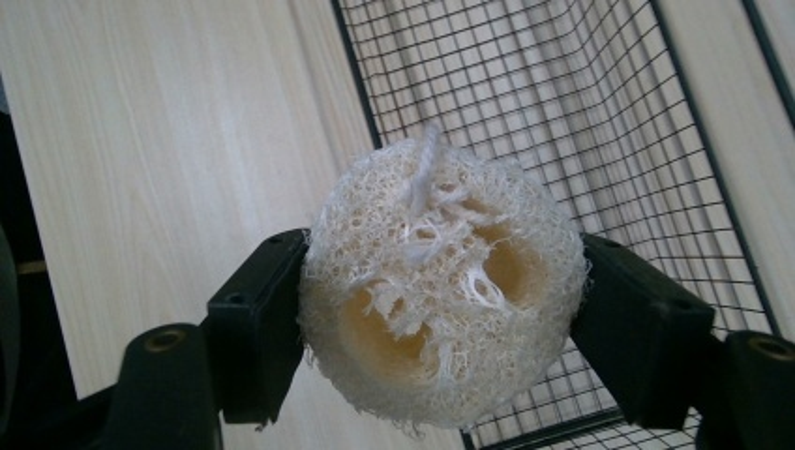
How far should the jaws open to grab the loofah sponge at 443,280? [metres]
Just about 0.054 metres.
